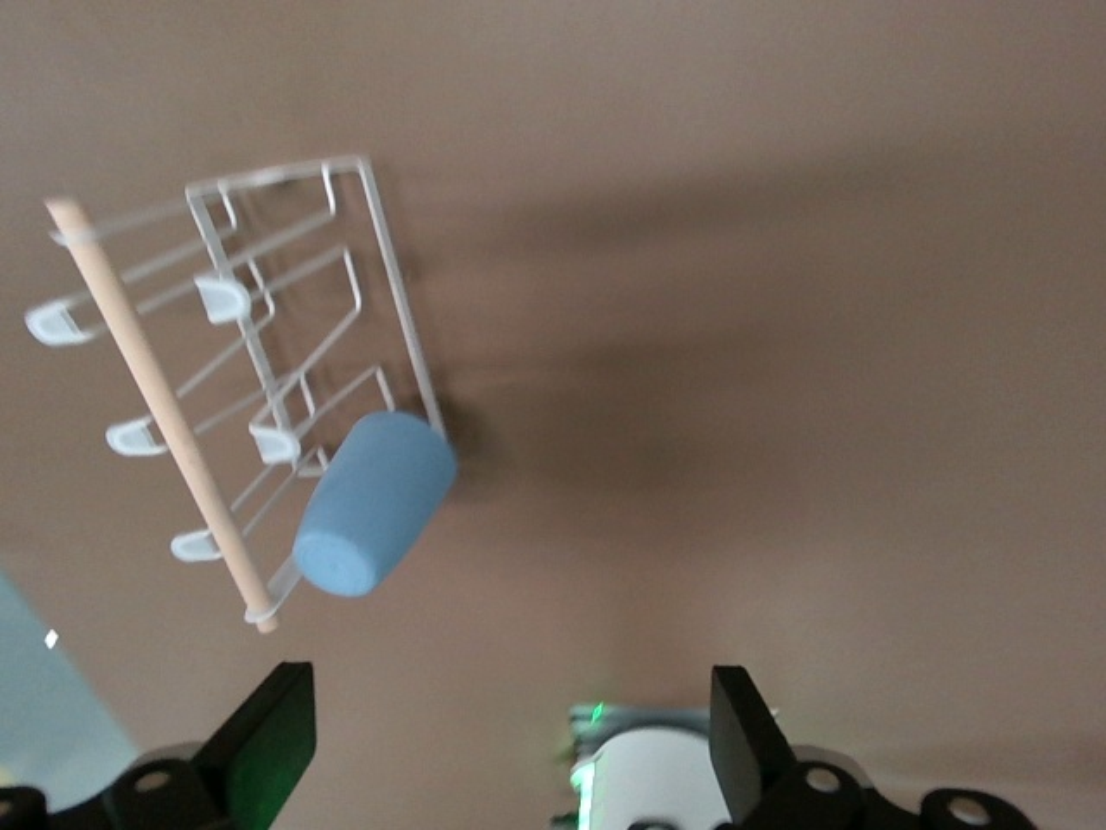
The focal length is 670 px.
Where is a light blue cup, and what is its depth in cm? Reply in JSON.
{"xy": [374, 505], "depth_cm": 39.1}
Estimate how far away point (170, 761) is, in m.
0.110
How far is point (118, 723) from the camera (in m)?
0.805
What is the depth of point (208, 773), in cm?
11.2
